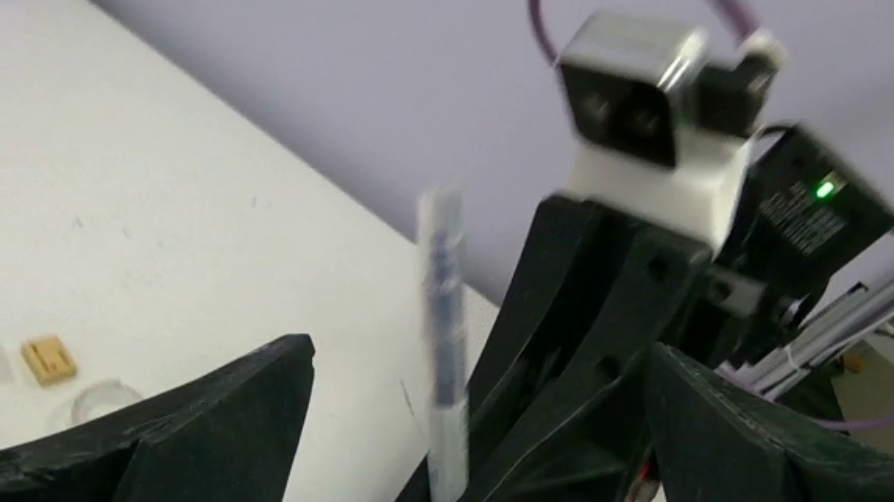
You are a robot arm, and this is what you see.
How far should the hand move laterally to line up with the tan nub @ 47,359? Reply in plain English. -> Best guess: 31.5cm to the left.
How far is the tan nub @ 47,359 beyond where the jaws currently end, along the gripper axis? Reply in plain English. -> 14.7cm more.
